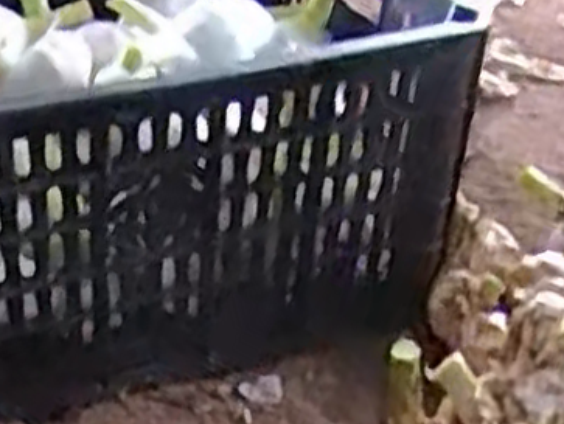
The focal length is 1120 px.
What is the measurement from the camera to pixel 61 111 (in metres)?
0.572

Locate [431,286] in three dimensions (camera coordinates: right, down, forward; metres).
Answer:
(0.099, 0.050, 0.749)

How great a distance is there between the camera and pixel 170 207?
0.660 meters

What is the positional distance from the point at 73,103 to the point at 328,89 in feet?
0.505

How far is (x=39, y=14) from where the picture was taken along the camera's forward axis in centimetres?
79.2

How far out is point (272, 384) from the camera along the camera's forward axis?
72.3cm

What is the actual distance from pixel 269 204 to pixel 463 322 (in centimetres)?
15.2

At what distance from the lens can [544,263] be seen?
29.55 inches

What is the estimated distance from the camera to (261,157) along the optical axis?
66.6cm

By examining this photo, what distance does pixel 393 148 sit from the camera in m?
0.708

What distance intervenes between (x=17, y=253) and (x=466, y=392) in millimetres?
265

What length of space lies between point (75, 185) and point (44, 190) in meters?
0.017

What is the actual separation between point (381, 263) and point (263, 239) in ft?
0.317

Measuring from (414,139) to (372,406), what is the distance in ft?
0.566

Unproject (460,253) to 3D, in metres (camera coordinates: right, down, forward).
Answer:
(0.126, 0.030, 0.800)

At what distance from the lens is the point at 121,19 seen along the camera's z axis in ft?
2.535

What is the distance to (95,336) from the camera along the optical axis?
2.247 ft

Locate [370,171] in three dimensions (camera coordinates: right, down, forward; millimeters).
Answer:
(55, -25, 708)
